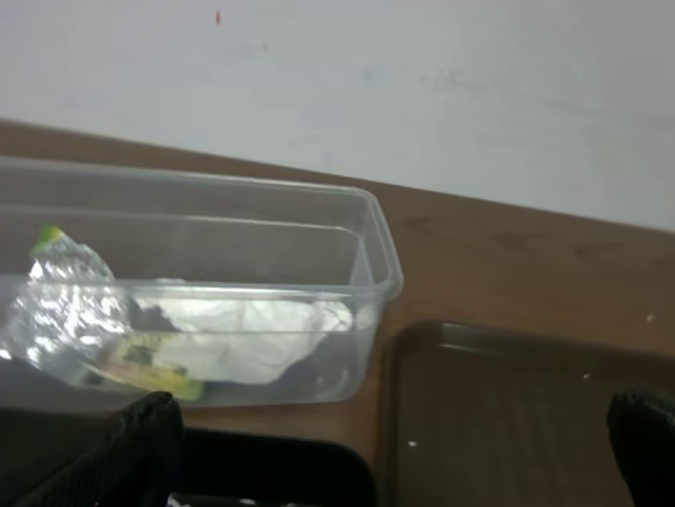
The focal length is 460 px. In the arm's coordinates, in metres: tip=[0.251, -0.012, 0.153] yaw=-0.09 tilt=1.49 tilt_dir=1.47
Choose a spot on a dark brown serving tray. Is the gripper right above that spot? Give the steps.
Dark brown serving tray: pixel (499, 395)
Going straight down, the gripper lands: below the image
Gap right in the image: about 0.110 m
Gap up in the image: about 0.164 m
Image right, in the arm's axes = (cos(yaw), sin(yaw)) = (cos(-0.09), sin(-0.09)) = (0.996, -0.090)
Image up, in the arm's axes = (-sin(yaw), cos(yaw)) = (0.090, 0.996)
Move = gap right * image right + gap up * image up = 0.110 * (0.996, -0.090) + 0.164 * (0.090, 0.996) = (0.124, 0.153) m
Goal = tip + move = (0.251, -0.012) + (0.124, 0.153) = (0.375, 0.141) m
Distance to move = sqrt(0.124^2 + 0.153^2) = 0.197 m
Lined up (within 0.02 m)? 0.197 >= 0.02, so no
